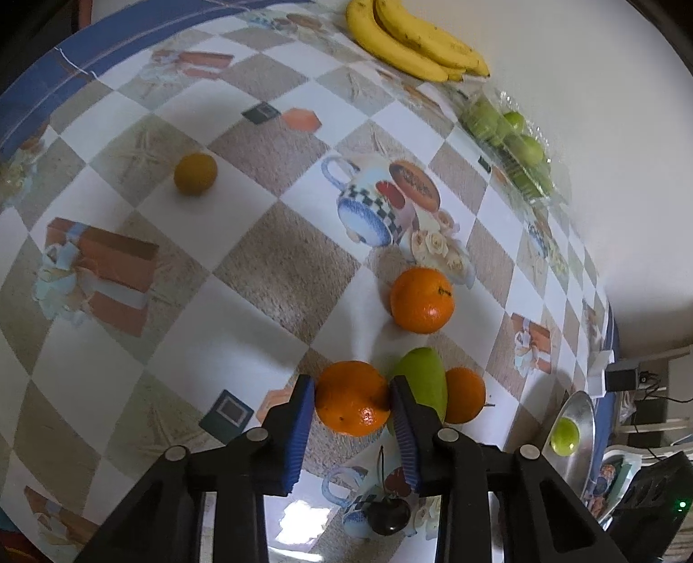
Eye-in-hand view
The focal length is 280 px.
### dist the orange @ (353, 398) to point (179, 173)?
It's about 145 mm.

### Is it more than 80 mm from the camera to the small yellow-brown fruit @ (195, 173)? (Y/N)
Y

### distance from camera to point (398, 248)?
Its depth is about 188 mm.

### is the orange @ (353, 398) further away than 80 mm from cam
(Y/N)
Y

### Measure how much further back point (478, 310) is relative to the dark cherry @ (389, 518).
Around 92 mm, I think.

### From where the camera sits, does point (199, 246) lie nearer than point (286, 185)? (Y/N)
Y

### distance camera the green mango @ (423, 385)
The camera is 132 mm from the green mango @ (423, 385).

